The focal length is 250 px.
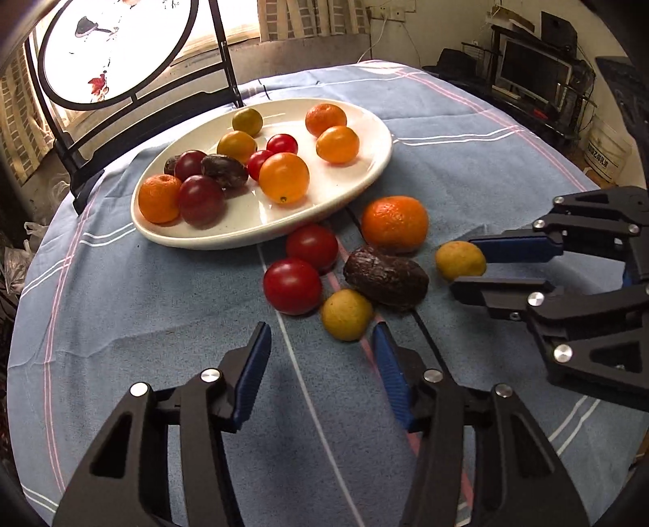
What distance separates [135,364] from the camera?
0.123 m

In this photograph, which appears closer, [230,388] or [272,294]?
[230,388]

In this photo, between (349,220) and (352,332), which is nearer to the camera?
(352,332)

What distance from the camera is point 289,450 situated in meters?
0.096

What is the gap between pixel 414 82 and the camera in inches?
15.40

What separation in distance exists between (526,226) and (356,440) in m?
0.210

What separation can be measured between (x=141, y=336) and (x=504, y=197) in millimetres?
323

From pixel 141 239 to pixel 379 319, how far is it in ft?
0.718

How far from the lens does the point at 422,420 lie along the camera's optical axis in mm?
59

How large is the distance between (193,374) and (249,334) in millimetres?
43

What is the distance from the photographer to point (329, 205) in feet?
0.463

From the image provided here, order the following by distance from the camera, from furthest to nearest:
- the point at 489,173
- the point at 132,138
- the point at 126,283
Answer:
the point at 132,138 > the point at 489,173 > the point at 126,283

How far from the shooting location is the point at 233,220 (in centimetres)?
18.3

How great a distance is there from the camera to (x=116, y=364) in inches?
4.81

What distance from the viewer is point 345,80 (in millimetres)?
431

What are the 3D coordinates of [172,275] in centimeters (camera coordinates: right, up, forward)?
(-11.2, -0.7, 16.5)

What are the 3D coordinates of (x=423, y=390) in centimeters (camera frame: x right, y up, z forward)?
(3.3, -4.0, 6.9)

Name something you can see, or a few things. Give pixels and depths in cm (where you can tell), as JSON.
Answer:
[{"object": "white bucket", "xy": [608, 149]}, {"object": "monitor", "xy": [531, 68]}, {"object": "tangerine", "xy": [392, 222], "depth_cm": 13.7}, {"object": "white oval plate", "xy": [183, 240], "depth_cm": 13.5}, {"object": "round painted panel", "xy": [117, 49]}, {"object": "dark wrinkled fruit", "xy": [385, 279], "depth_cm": 11.4}]
